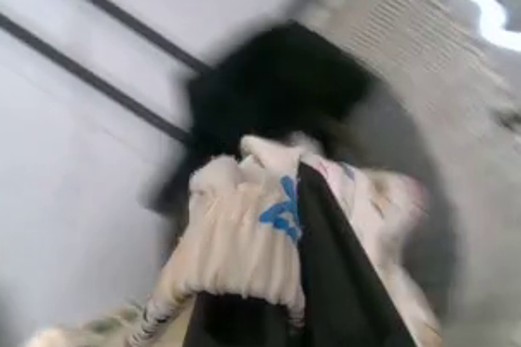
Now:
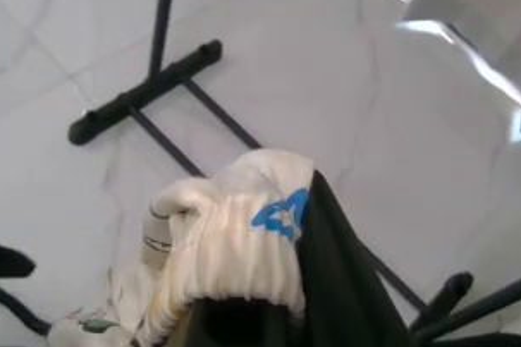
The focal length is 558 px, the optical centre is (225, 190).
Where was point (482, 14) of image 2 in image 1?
out of view
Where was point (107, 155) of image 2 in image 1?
out of view
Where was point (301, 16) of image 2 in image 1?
out of view
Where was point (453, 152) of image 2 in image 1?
out of view
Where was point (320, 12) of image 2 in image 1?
out of view
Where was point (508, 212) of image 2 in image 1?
out of view
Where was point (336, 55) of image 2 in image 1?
out of view
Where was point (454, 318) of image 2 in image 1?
hidden
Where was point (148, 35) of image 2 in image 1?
out of view
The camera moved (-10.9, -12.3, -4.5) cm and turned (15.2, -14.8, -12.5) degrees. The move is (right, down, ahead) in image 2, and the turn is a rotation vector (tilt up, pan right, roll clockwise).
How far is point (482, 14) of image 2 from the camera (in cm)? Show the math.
In image 1: out of view, so can't triangulate
Depth by eye: about 136.0 cm
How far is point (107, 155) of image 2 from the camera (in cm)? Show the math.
In image 1: out of view, so can't triangulate
Depth by eye: about 107.0 cm
